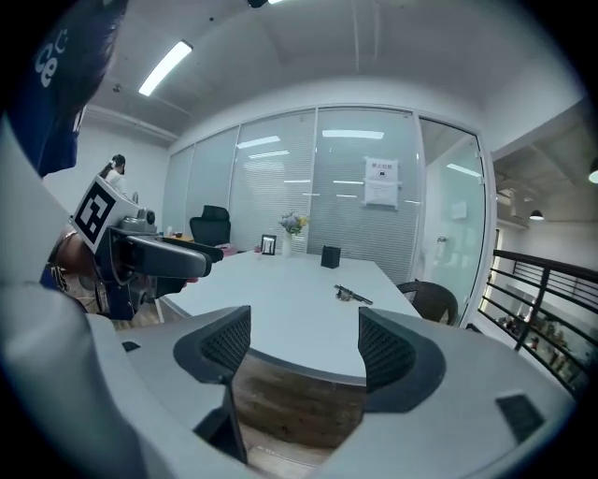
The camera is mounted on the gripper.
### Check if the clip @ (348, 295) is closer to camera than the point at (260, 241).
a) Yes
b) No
a)

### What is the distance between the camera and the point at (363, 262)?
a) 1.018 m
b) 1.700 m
a)

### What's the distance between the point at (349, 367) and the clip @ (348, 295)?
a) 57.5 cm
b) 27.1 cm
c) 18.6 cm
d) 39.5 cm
b)

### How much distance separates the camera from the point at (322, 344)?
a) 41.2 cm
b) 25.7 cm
b)

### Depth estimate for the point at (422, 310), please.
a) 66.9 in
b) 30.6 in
b)

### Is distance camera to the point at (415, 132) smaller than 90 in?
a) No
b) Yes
b)

